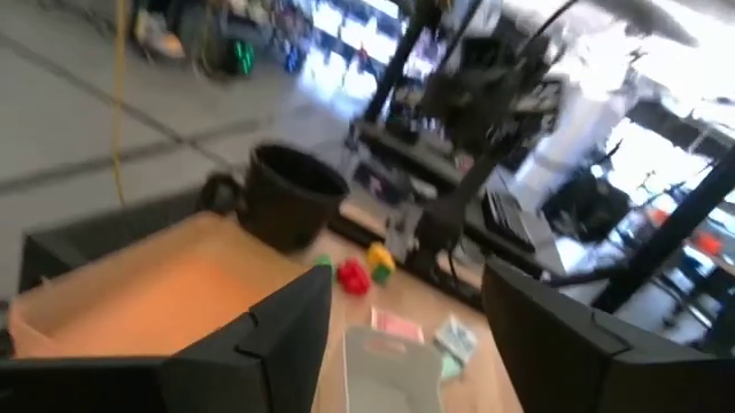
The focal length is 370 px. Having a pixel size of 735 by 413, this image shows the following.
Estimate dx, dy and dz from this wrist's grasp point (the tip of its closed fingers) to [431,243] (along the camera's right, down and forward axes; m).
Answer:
(0.116, 0.050, 0.666)

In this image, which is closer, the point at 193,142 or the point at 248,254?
the point at 248,254

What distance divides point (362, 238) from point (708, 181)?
62.9 centimetres

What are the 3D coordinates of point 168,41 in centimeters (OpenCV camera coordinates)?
(-207.5, -173.2, 378.4)

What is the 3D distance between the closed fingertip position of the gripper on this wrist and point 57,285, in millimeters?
351

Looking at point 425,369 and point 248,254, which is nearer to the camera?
point 425,369

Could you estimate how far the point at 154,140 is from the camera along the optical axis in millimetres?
2483

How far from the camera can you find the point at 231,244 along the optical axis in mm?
515

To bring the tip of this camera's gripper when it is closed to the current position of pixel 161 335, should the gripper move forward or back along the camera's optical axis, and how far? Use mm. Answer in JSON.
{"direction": "forward", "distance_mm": 283}

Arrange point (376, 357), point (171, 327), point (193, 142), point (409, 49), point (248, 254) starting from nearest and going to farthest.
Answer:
point (171, 327) → point (376, 357) → point (248, 254) → point (409, 49) → point (193, 142)

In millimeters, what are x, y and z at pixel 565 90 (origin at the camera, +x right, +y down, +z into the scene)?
(216, -133, 409)

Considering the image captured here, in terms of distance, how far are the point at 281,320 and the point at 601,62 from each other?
5618 mm

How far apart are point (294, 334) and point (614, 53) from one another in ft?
17.971

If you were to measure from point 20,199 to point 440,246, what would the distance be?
1785 millimetres

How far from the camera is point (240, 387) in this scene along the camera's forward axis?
0.168 feet

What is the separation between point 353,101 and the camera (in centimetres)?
535.2

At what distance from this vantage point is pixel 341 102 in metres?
5.358

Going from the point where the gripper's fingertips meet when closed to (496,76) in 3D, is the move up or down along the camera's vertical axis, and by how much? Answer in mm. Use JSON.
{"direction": "up", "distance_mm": 165}

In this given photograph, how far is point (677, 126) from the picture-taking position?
447.1 centimetres

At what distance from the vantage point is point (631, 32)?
391.1cm

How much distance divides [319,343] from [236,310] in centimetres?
42.2

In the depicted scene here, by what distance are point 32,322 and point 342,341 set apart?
0.275 meters

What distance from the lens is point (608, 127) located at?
15.535 feet

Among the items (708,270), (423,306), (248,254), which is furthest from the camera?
(708,270)

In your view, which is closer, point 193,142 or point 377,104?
point 377,104

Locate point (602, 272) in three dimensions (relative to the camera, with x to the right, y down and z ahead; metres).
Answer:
(0.447, 0.120, 0.712)

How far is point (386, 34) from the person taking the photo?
16.079 ft
